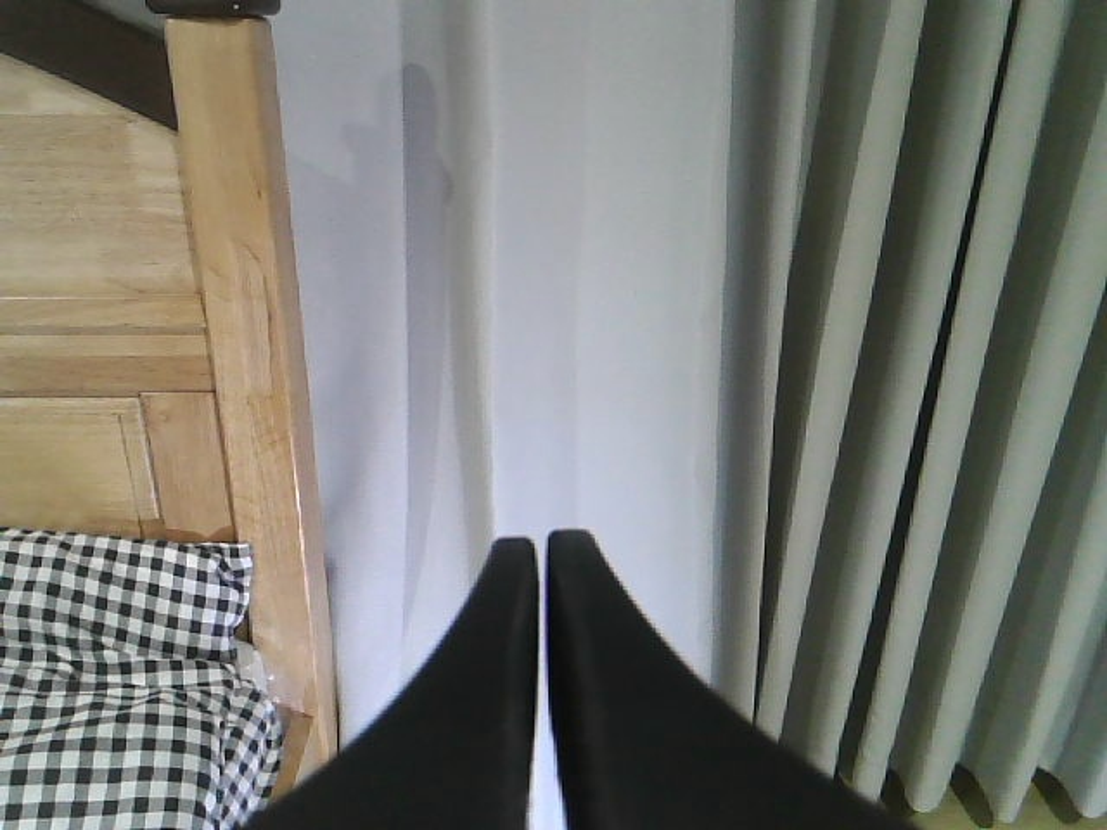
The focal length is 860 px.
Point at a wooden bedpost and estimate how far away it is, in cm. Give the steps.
Pixel: (260, 381)
Edge pixels: (217, 405), (306, 395)
Apparent size = √((306 − 217)² + (405 − 395)²) = 90 px
Actual size ≈ 7.3 cm
Distance from the camera = focal length × actual size / apparent size = 860 × 7.3 / 90 = 69.8 cm
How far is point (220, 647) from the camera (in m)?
0.75
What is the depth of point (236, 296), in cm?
68.4
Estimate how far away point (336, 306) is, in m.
0.83
